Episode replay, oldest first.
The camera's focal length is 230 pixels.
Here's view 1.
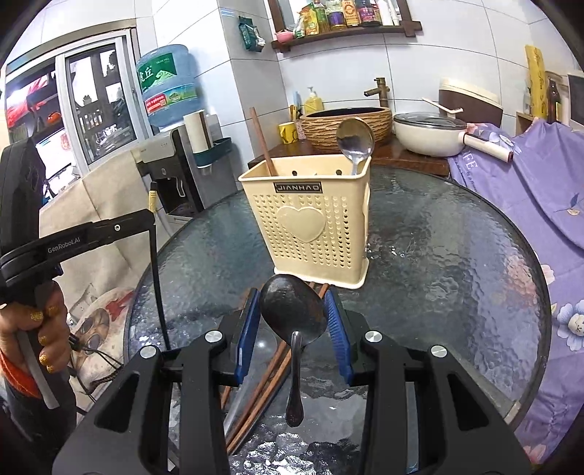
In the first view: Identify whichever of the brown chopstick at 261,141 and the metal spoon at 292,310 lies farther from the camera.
the brown chopstick

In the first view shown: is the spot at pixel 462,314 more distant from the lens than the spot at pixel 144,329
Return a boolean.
false

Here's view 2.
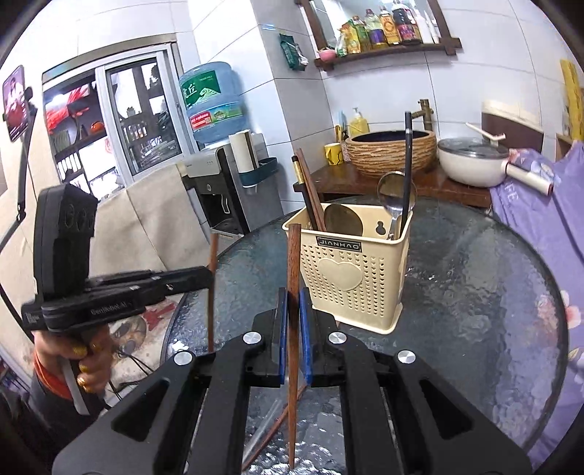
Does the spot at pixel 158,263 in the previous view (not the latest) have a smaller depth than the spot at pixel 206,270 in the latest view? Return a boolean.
false

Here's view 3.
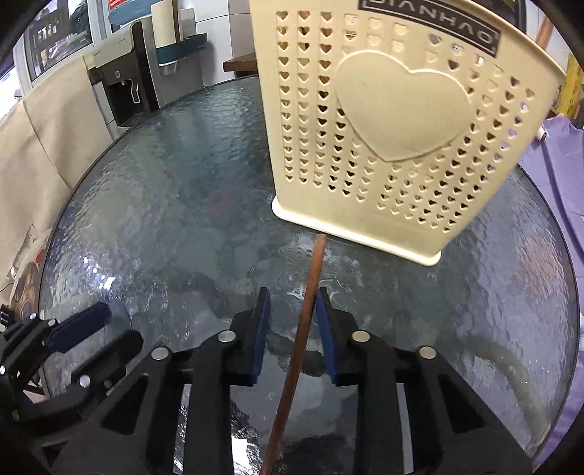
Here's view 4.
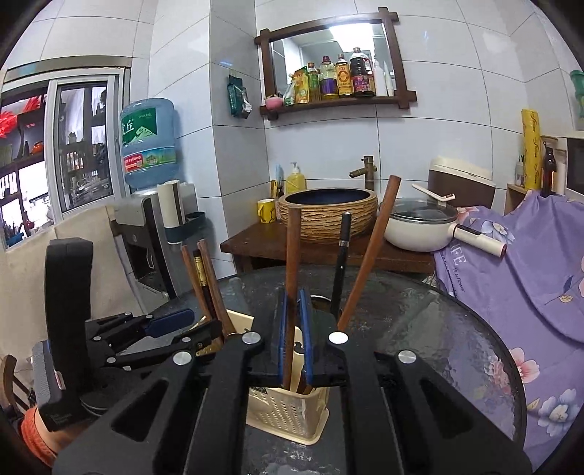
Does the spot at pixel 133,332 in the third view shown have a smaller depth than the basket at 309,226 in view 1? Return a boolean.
true

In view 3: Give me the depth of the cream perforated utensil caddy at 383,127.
approx. 7.7 centimeters

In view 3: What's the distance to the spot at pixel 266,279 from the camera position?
approx. 13.8 centimeters

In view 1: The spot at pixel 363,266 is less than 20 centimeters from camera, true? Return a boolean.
false

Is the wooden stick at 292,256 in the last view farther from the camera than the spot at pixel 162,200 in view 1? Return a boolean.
false

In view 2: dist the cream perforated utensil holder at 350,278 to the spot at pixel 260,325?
approx. 17.7 centimeters

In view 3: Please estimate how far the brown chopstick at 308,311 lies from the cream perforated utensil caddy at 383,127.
approx. 9.4 centimeters

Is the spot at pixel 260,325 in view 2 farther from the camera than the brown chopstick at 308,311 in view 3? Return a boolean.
false

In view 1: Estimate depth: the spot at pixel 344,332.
approx. 8.0 centimeters

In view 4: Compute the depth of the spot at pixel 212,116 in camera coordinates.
approx. 77.4 centimeters

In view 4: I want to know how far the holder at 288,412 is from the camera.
approx. 15.3 centimeters

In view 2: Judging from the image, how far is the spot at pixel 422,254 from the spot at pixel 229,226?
approx. 93.7 centimeters

